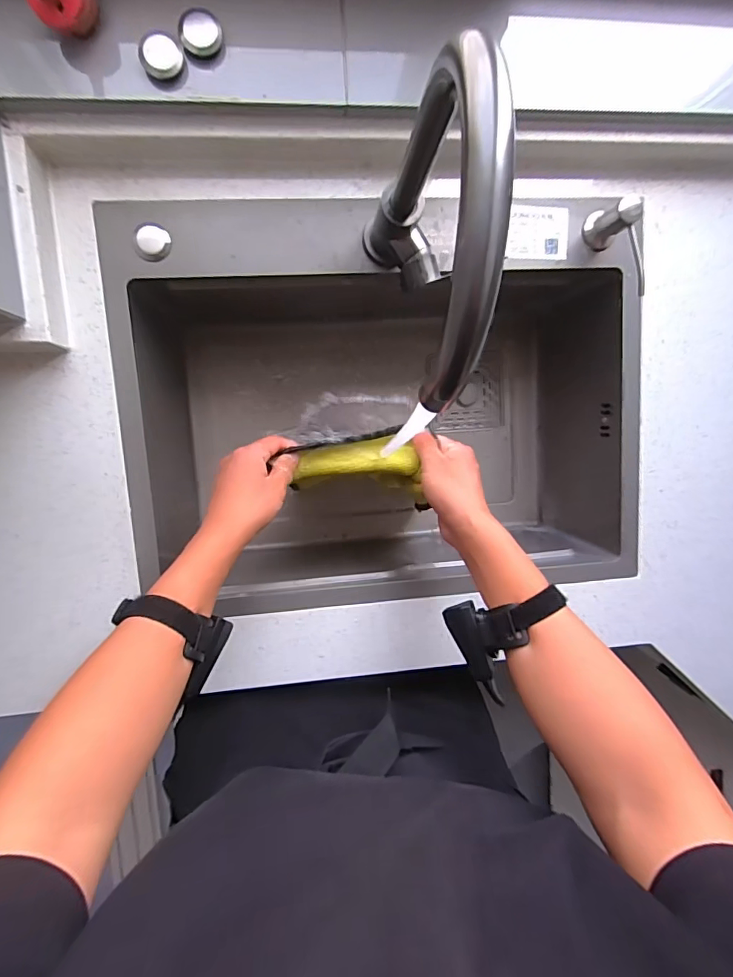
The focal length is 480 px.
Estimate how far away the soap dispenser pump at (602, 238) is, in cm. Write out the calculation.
Endpoints: (638, 196), (640, 296)
Actual span: about 11.1 cm
Span in pixels = sqrt((640 - 638)^2 + (296 - 196)^2) = 100 px
Distance = focal length * actual span / span in pixels = 480 * 11.1 / 100 = 53.3 cm
